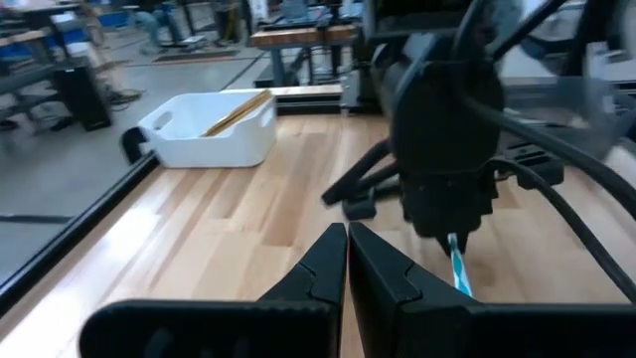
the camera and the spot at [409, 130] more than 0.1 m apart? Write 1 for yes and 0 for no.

1

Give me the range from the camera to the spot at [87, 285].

0.343 m

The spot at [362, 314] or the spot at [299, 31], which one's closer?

The spot at [362, 314]

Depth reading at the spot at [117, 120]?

3.286 m

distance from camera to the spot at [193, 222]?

0.418 m

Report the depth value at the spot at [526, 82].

0.526 m

